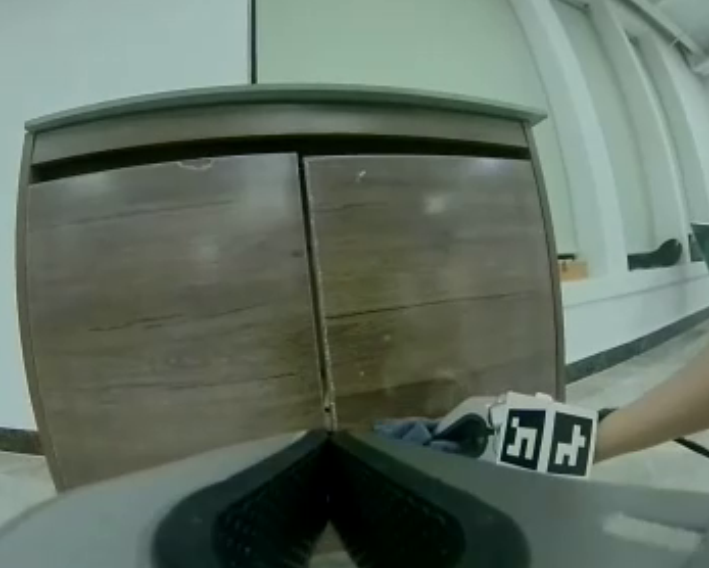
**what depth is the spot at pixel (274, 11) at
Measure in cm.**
106.2 centimeters

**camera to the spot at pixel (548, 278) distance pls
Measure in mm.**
443 millimeters

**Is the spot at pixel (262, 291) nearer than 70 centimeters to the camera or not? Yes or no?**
yes

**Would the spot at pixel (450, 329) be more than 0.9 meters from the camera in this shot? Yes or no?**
no

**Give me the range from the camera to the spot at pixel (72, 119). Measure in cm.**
26.7 centimeters

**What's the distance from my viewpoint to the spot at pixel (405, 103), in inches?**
15.0 inches

